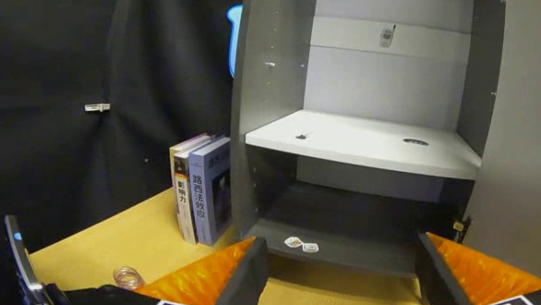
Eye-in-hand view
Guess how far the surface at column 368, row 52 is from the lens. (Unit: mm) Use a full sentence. The distance between the lens and the surface at column 368, row 52 is 547mm.
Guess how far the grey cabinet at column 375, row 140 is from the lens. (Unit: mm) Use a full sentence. The distance between the lens and the grey cabinet at column 375, row 140 is 440mm.
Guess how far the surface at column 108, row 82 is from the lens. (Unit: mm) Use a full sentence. The distance between the lens and the surface at column 108, row 82 is 884mm.
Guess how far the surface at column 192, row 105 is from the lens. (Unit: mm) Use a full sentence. The distance between the lens and the surface at column 192, row 105 is 872mm.
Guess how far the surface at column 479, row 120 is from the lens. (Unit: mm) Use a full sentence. The distance between the lens and the surface at column 479, row 120 is 381mm.
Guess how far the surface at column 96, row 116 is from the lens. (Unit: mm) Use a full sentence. The distance between the lens and the surface at column 96, row 116 is 870mm.
